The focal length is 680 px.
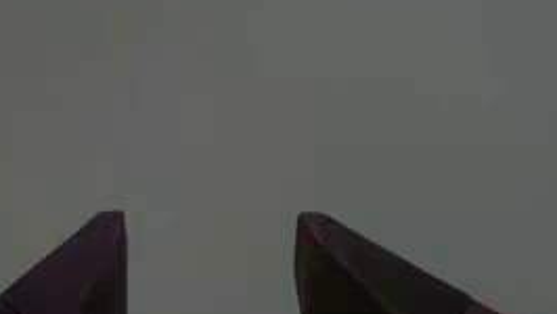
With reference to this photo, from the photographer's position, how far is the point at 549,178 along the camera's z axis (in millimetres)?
354

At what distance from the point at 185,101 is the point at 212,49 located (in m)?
0.034

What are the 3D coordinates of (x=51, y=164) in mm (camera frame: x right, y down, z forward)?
(-129, 4, 370)

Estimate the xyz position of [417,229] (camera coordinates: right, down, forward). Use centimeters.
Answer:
(6.5, 3.5, 35.0)

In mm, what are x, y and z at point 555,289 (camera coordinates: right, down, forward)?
(123, 60, 340)

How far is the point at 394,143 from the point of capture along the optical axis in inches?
14.27

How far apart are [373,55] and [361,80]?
0.63 inches

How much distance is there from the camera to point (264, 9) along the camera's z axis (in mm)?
388

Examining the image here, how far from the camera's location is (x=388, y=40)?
1.242ft

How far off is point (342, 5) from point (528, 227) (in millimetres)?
147

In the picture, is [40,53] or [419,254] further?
[40,53]

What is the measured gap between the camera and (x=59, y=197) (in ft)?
1.195

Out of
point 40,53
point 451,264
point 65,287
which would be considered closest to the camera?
point 65,287

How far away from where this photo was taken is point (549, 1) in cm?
38.0

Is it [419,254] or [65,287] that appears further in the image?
[419,254]

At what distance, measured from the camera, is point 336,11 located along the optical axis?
0.385 meters

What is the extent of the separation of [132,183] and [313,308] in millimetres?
279

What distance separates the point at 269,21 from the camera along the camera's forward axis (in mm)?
386

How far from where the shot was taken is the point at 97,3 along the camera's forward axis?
396mm

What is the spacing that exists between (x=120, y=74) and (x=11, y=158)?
3.13 inches

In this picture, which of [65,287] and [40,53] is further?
[40,53]

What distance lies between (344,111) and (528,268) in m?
0.113

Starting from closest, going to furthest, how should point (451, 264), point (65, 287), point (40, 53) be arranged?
point (65, 287)
point (451, 264)
point (40, 53)
